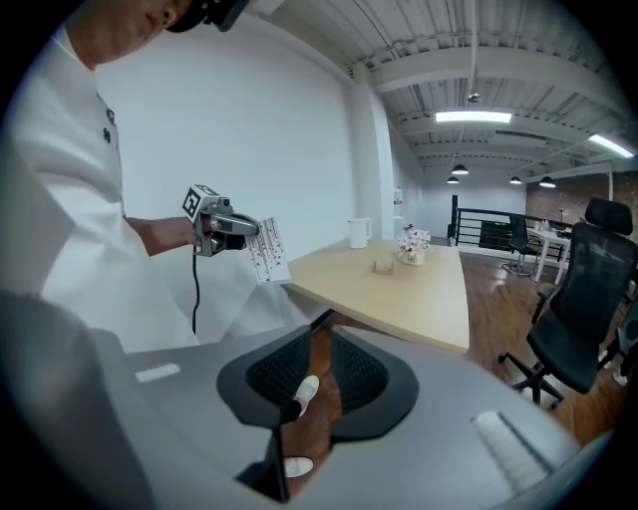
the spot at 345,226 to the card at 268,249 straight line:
1301 mm
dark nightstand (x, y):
no dark nightstand visible
